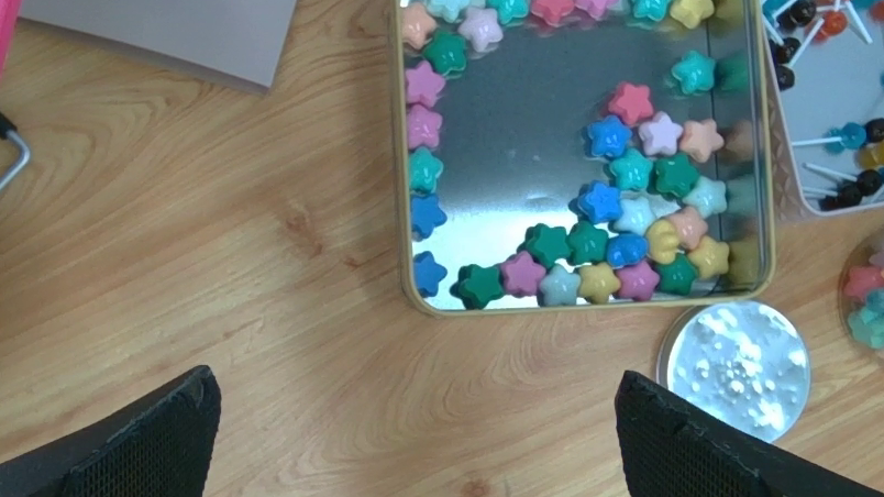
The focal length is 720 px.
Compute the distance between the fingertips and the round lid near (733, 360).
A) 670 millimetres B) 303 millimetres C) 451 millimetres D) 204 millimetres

B)

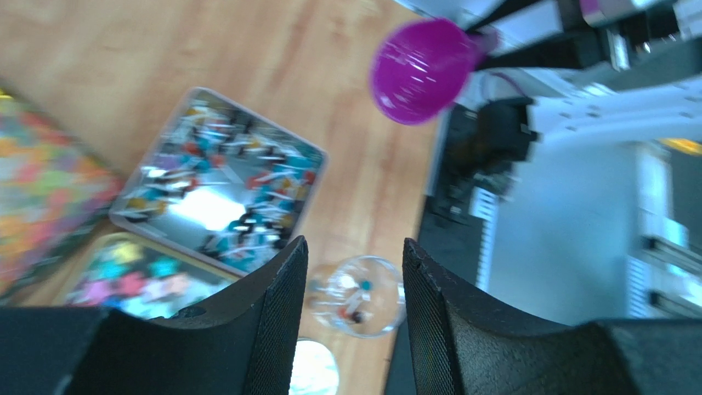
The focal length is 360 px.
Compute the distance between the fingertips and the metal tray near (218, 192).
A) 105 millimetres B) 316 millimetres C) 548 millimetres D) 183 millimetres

B)

